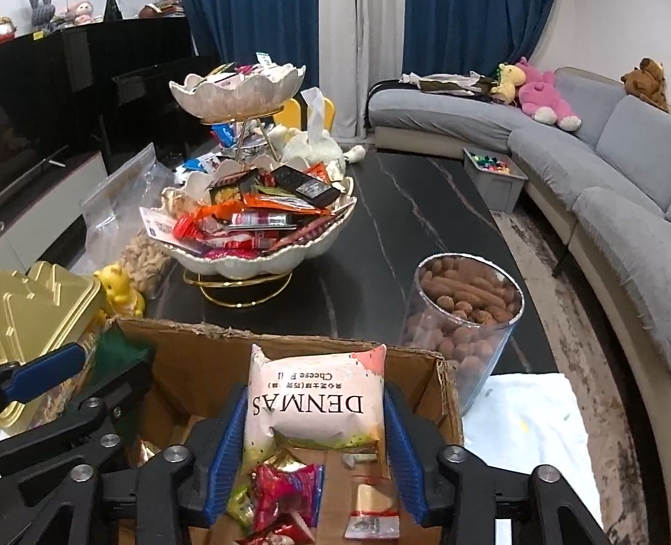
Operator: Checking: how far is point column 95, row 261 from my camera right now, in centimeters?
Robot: About 39.9 cm.
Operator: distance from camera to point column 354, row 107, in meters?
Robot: 2.166 m, roughly.
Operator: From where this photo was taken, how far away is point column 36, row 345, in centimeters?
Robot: 21.7 cm, roughly.
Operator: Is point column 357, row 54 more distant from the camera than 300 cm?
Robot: no
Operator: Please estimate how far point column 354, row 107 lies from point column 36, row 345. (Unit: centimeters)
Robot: About 235.2 cm.
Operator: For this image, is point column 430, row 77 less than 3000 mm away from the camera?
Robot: yes
